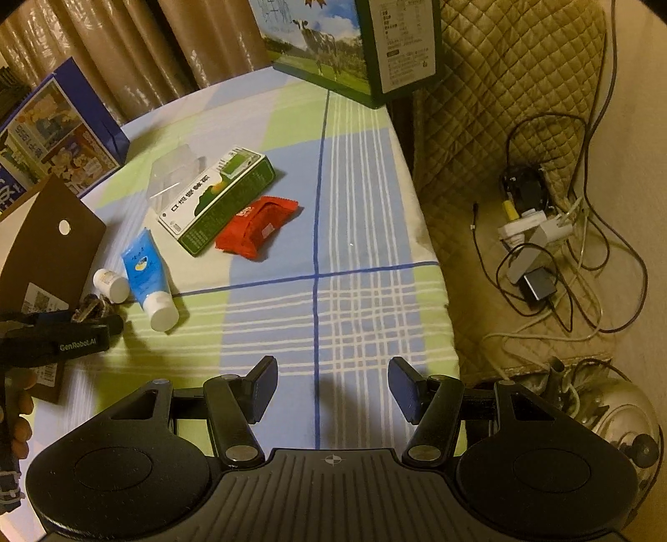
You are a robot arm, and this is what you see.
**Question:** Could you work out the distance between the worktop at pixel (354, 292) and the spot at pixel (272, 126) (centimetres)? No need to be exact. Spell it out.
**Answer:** twenty-six centimetres

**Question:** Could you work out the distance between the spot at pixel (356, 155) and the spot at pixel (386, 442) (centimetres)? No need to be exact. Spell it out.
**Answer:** twenty-six centimetres

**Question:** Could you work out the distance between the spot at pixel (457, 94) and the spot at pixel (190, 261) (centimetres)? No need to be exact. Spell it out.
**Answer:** forty-nine centimetres

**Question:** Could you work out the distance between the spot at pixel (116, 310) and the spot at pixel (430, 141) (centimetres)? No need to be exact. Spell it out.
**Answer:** fifty-six centimetres

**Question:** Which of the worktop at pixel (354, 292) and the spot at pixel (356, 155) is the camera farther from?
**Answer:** the spot at pixel (356, 155)

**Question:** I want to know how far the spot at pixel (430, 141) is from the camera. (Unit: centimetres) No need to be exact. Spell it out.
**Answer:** fifty-one centimetres

